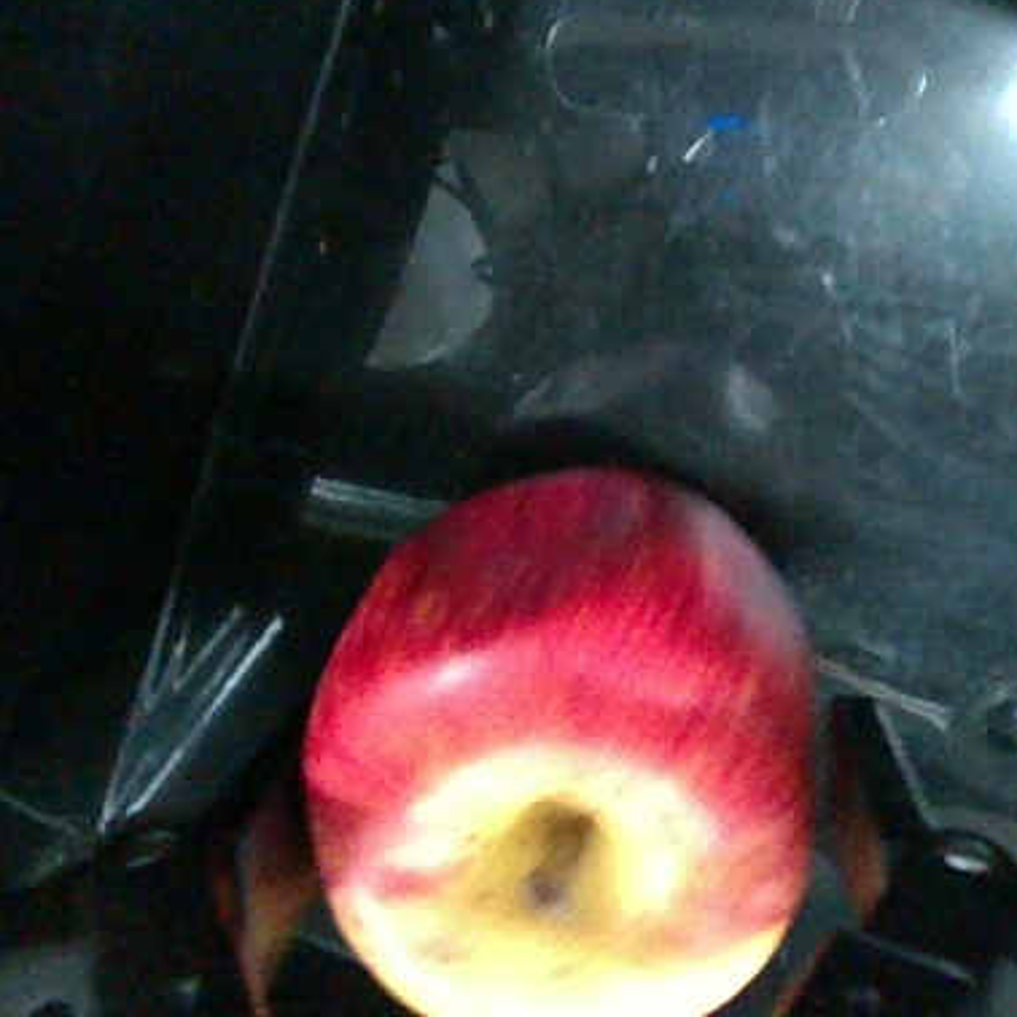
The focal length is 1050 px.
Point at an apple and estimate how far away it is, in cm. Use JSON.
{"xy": [563, 746], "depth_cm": 12.3}
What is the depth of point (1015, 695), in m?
0.178
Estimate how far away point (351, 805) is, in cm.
12.6
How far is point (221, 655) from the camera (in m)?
0.195
